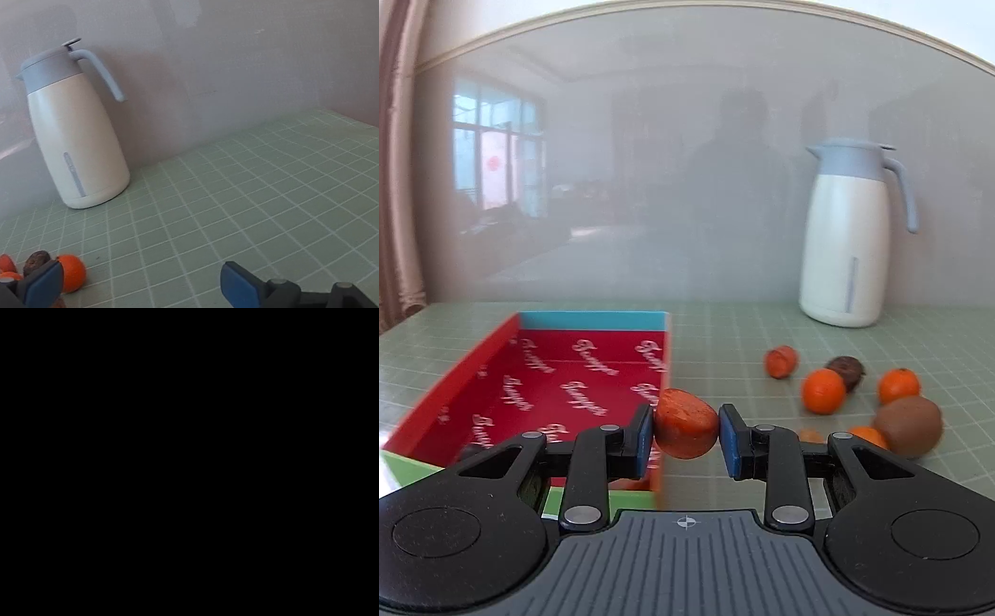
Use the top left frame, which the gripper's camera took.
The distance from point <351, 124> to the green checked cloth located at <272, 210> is 312 millimetres.
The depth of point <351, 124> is 518 millimetres.
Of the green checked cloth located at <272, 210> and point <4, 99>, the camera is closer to the green checked cloth located at <272, 210>.
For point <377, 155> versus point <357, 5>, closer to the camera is point <377, 155>.
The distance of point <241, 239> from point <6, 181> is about 480 millimetres.
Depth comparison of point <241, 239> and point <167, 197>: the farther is point <167, 197>.
